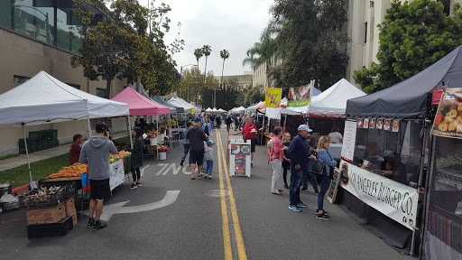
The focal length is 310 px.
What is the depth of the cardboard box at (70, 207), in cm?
588.7
